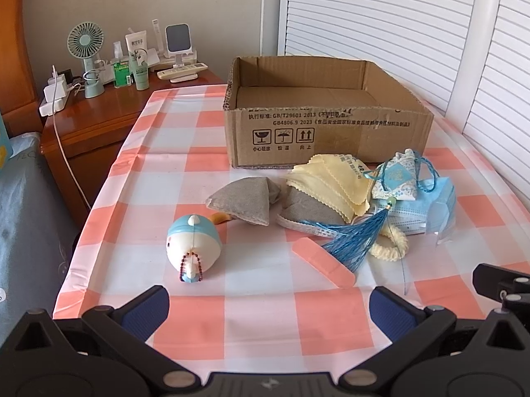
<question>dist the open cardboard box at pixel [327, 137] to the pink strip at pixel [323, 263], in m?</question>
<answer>I'd say 0.150 m.</answer>
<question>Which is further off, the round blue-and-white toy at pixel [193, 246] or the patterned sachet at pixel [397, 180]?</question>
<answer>It would be the patterned sachet.</answer>
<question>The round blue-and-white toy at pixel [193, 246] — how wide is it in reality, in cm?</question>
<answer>Roughly 4.5 cm.</answer>
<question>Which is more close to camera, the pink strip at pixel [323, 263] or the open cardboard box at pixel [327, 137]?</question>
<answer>I'd say the pink strip.</answer>
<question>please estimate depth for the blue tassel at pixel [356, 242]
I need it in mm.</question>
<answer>Looks like 266 mm.</answer>
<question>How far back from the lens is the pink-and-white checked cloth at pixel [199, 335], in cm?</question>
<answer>21.1 cm.</answer>
